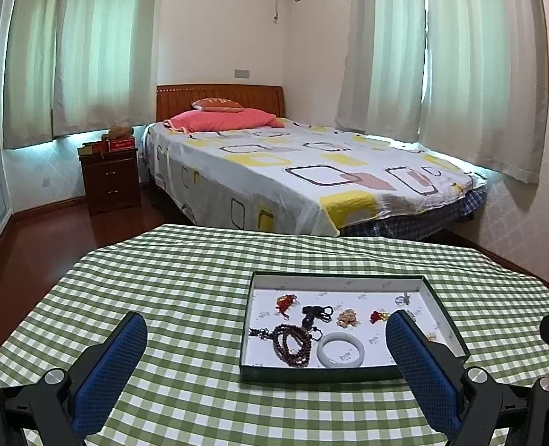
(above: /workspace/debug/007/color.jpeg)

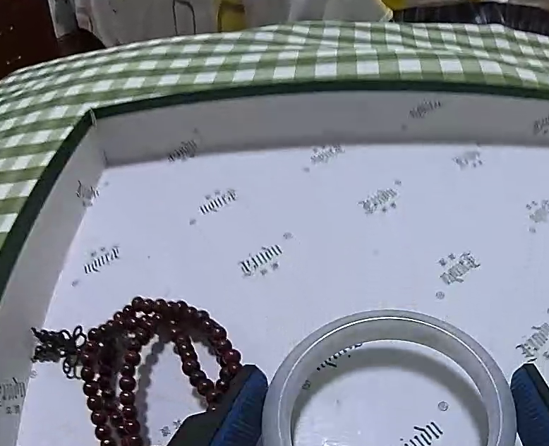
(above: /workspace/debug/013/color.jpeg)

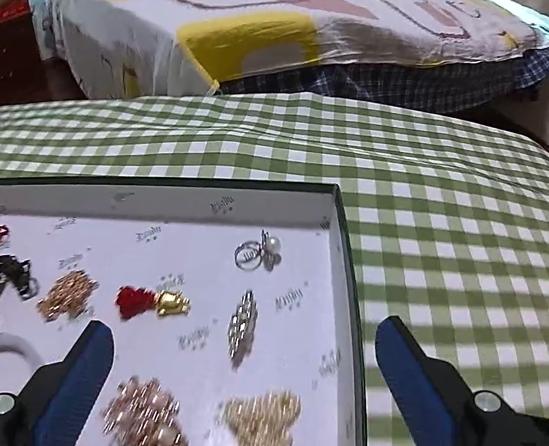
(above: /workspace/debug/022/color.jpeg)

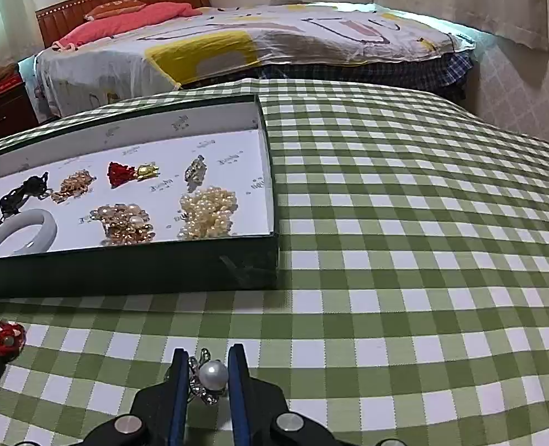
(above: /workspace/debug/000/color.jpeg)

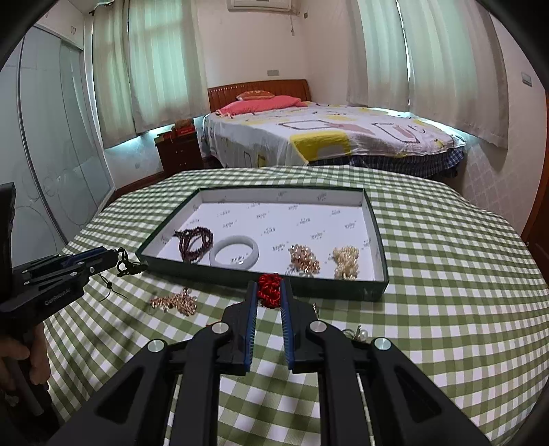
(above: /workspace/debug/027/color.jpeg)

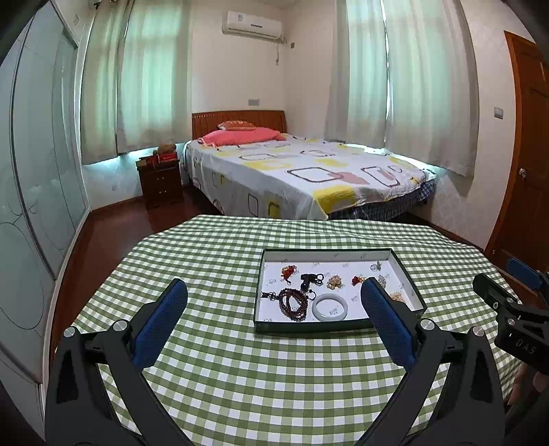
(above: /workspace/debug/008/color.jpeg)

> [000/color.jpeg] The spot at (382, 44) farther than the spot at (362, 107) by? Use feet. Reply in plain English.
About 1.7 feet further away.
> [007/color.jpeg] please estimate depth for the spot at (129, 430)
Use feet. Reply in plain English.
I'd say 0.8 feet.
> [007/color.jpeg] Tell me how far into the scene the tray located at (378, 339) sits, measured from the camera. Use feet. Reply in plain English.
Close to 1.3 feet.
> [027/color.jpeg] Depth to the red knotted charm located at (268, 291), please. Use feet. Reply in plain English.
About 0.4 feet from the camera.
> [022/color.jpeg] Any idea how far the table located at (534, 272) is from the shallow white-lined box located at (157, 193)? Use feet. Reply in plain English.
Looks like 1.0 feet.
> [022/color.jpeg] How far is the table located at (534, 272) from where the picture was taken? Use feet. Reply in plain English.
Somewhere near 0.8 feet.
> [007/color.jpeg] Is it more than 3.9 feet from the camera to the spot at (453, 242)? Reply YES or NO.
YES
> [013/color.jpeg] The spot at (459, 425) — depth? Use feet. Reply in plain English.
Its depth is about 0.4 feet.
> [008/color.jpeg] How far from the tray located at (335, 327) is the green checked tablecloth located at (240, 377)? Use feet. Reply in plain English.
Estimated: 0.6 feet.
